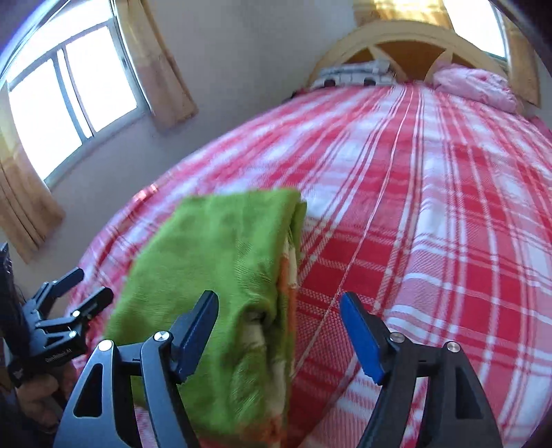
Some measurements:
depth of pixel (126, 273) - 27.5 cm
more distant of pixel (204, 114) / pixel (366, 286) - pixel (204, 114)
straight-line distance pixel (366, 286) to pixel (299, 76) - 191.2 cm
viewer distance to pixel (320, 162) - 32.2 cm
